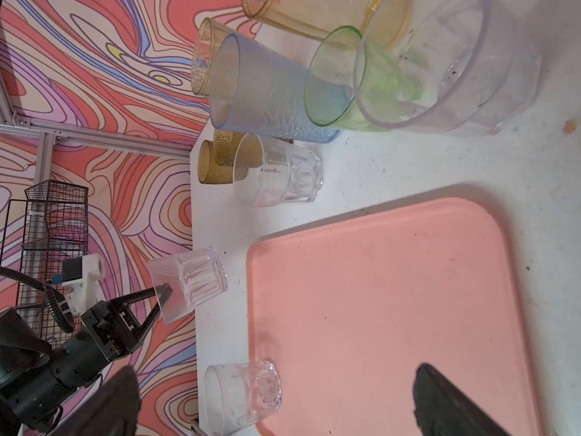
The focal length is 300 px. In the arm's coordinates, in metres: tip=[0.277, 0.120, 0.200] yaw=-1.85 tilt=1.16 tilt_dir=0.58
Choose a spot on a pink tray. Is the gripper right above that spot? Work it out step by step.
Pink tray: pixel (383, 293)
Spot straight below the gripper: (518, 325)
Offset right in the image: about -0.104 m
Offset up in the image: about 0.012 m
Image right, in the arm's axes = (cos(yaw), sin(yaw)) = (cos(-1.85), sin(-1.85)) = (-0.276, -0.961)
Image up, in the arm's axes = (-sin(yaw), cos(yaw)) = (0.961, -0.276)
Move = offset right * image right + offset up * image up = -0.104 * (-0.276, -0.961) + 0.012 * (0.961, -0.276) = (0.040, 0.097) m
Target = tip + move = (0.277, 0.120) + (0.040, 0.097) = (0.317, 0.217) m
Length of the move = sqrt(0.040^2 + 0.097^2) = 0.105 m
Lined up (within 0.02 m)? 0.105 >= 0.02, so no
